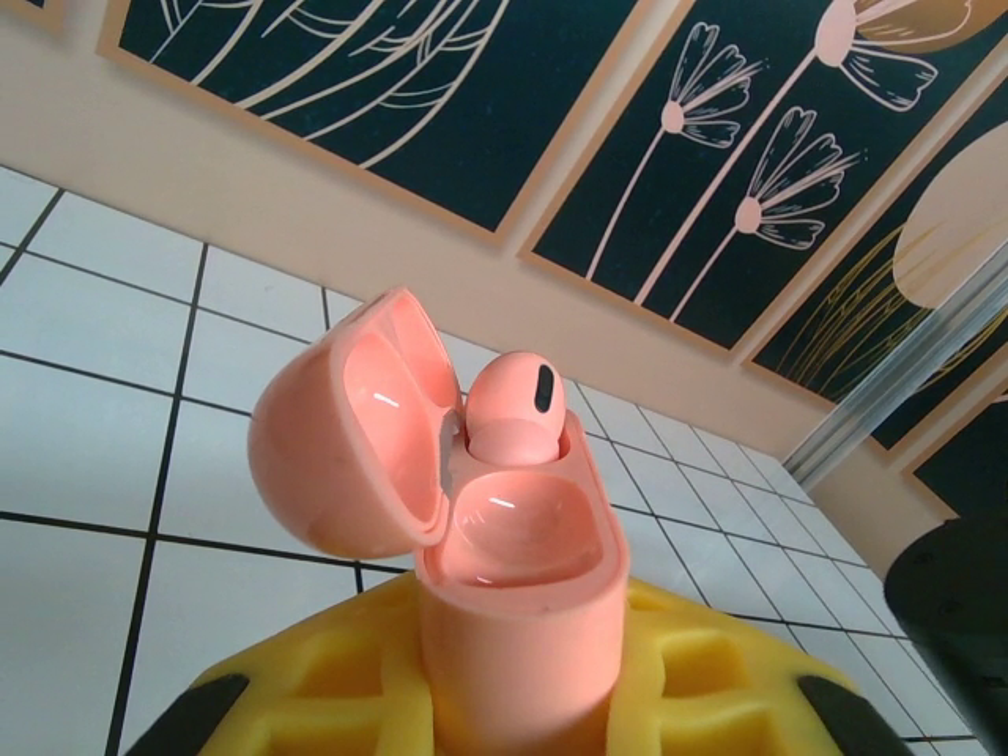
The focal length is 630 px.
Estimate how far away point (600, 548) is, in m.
0.07
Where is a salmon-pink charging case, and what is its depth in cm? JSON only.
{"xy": [366, 471], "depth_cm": 5.5}
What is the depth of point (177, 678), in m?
0.24
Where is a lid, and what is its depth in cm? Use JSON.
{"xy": [355, 426], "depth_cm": 5.5}
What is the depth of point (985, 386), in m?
0.78
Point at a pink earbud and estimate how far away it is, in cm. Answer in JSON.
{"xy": [515, 408], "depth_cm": 8.7}
